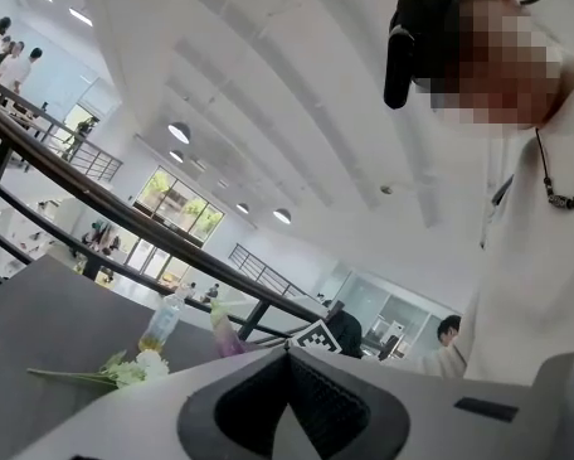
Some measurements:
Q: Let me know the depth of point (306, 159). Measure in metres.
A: 3.85
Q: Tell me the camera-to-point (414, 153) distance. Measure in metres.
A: 2.29
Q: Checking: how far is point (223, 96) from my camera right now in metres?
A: 3.28
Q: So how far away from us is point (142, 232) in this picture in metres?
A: 0.60
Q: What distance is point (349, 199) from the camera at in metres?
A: 4.12
